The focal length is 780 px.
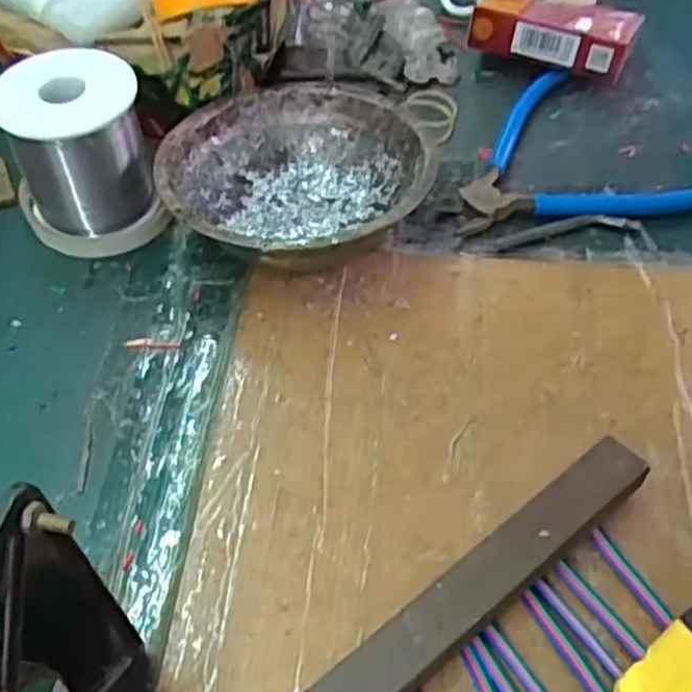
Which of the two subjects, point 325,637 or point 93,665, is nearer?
point 93,665

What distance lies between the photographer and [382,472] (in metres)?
0.300

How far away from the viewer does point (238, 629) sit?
0.859 ft

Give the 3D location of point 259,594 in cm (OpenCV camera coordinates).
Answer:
(-3.1, 8.9, 27.0)

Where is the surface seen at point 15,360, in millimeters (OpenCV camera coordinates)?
(-148, 7, 344)

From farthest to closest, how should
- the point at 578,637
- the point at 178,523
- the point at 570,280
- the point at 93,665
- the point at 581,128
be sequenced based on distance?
the point at 581,128 > the point at 570,280 > the point at 178,523 > the point at 578,637 > the point at 93,665

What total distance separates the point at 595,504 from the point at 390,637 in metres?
0.088

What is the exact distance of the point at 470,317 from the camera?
1.171 feet

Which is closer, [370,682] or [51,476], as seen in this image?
[370,682]

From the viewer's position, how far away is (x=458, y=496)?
296mm

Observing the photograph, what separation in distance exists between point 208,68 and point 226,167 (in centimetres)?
4.8

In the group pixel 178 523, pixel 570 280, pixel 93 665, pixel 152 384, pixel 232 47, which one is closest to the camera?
pixel 93 665

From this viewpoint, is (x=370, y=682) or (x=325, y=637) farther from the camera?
(x=325, y=637)

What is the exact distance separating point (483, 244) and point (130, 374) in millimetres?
180

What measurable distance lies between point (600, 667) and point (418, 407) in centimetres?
12.1

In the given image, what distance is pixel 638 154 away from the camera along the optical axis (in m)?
0.434

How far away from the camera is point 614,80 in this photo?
0.460 m

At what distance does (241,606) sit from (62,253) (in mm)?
212

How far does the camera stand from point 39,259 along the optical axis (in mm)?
388

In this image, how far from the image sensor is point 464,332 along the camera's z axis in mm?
352

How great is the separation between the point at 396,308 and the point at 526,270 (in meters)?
0.067

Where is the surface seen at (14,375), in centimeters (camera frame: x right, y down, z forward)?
(-14.7, 1.3, 34.0)

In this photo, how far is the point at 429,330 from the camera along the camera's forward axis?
35.0 centimetres
